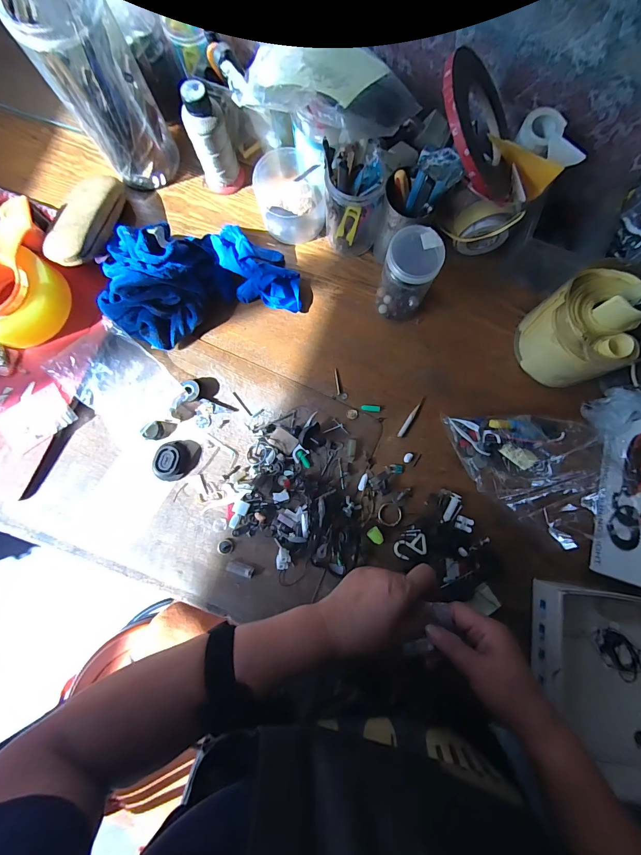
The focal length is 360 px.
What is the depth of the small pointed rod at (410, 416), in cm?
49.6
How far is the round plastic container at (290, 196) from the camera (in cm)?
50.9
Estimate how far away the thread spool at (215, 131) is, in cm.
47.0
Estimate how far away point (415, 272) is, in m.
0.427
